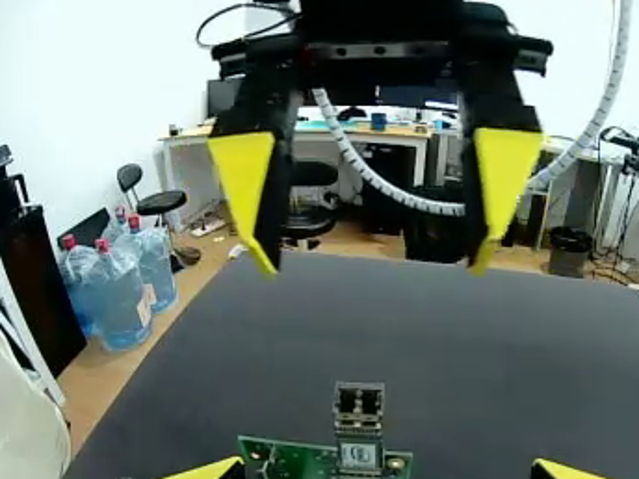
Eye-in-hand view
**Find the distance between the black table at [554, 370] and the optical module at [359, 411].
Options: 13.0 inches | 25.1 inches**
13.0 inches

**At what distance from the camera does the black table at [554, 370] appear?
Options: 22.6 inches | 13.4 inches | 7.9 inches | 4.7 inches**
13.4 inches

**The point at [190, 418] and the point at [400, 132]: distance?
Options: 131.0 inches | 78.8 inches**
78.8 inches

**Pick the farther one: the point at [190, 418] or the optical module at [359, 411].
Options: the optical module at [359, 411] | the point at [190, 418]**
the point at [190, 418]

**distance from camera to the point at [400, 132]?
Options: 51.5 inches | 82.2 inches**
82.2 inches

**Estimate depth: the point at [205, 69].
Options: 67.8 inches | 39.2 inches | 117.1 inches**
117.1 inches

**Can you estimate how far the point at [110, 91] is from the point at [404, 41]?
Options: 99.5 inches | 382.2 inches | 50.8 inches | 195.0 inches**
99.5 inches

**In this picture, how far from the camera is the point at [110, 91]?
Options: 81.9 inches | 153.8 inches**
81.9 inches

